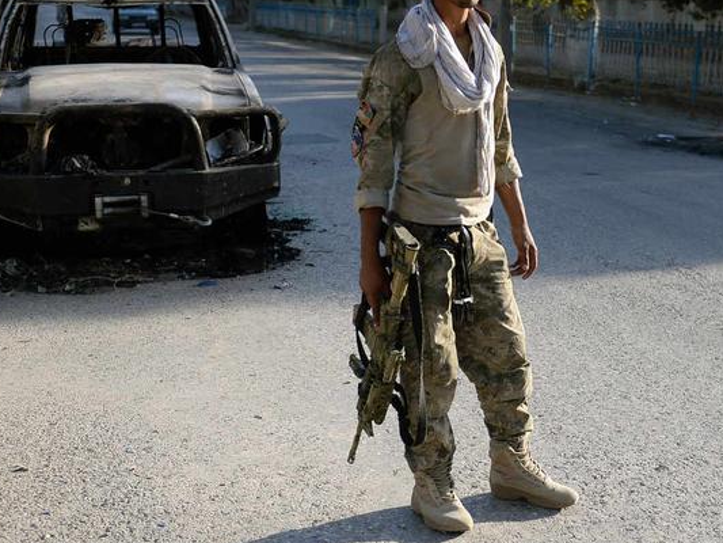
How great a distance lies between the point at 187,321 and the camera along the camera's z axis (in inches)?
244

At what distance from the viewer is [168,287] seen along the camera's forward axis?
6.93 meters

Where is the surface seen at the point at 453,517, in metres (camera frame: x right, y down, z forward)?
(0.28, 0.75, 3.60)

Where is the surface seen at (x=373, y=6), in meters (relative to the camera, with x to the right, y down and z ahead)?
(0.53, -11.37, 50.96)

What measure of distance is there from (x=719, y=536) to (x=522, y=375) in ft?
2.53

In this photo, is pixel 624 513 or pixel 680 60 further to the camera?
pixel 680 60

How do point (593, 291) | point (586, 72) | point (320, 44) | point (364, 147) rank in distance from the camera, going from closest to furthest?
point (364, 147) → point (593, 291) → point (586, 72) → point (320, 44)

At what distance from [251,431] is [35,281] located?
2.92 m

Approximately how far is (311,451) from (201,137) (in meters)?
3.08

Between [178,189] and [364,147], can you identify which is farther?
[178,189]

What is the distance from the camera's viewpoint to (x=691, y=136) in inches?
573

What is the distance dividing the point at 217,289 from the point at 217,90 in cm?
144

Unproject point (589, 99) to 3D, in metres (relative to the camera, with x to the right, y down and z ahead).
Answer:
(3.92, -2.95, 20.21)

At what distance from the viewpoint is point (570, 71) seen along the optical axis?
2386cm

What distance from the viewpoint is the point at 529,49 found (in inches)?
1042

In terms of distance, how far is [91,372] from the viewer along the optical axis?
5.38m

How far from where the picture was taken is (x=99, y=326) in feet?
20.1

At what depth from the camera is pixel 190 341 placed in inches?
229

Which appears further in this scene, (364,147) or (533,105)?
(533,105)

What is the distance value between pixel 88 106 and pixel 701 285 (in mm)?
3619

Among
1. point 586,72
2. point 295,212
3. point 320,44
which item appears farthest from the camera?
point 320,44

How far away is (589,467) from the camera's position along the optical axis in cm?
412

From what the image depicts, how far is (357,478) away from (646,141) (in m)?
10.5
